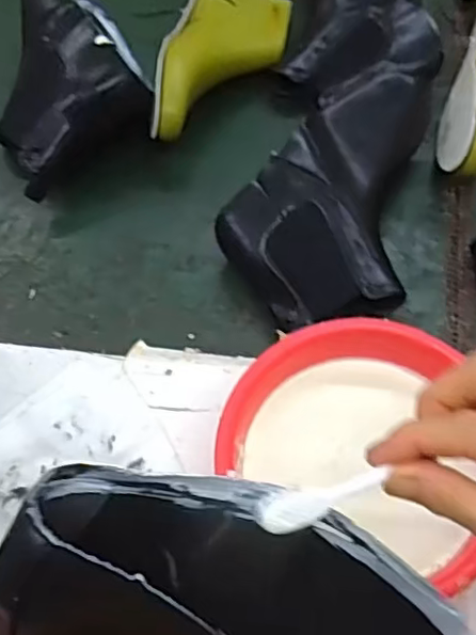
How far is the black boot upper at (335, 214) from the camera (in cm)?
58.3
